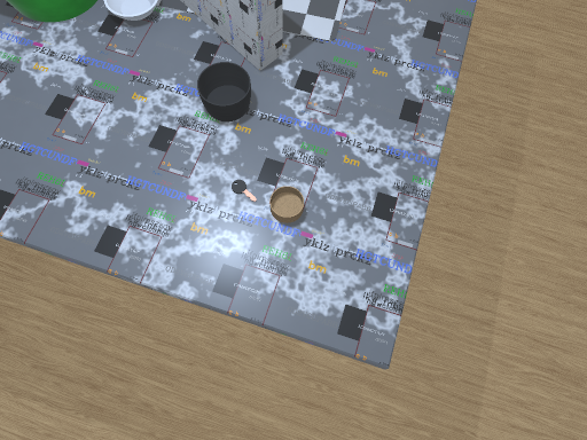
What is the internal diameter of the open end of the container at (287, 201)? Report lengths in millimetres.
41

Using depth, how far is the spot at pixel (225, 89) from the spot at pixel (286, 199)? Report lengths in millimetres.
195

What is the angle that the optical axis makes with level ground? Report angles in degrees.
69

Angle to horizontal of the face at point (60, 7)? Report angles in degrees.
78

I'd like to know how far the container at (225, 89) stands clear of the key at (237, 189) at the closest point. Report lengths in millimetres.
91

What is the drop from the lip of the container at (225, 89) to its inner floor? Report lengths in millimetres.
42

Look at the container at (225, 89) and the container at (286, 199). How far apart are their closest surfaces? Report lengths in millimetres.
126

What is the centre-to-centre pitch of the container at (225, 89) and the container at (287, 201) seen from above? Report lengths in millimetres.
183

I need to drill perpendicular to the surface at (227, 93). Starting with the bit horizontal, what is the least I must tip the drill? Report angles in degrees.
90

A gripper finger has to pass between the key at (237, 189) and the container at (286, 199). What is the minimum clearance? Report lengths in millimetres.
20

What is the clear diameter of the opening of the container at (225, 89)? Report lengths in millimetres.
69

